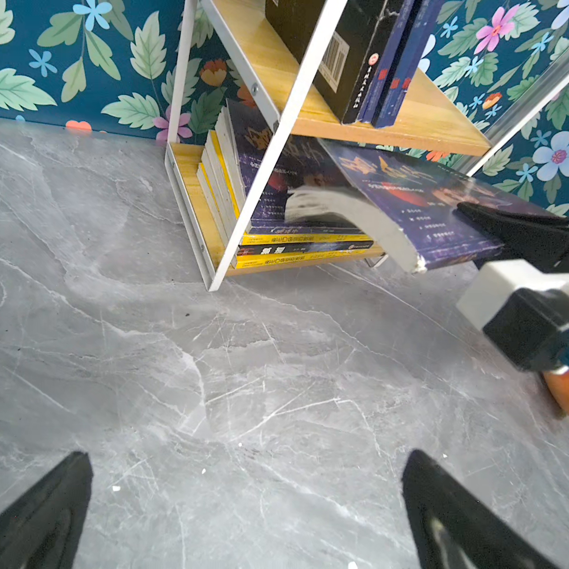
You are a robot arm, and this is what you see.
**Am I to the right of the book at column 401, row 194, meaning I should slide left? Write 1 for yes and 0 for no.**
0

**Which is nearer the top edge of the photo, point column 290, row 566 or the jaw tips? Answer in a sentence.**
The jaw tips are closer to the top edge than point column 290, row 566.

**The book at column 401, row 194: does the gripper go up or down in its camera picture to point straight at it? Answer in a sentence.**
That's a move up.

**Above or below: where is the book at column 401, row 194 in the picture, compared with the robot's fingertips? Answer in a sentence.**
The book at column 401, row 194 appears above the robot's fingertips in the picture.

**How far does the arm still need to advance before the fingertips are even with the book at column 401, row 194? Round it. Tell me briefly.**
Roughly 18 centimeters.

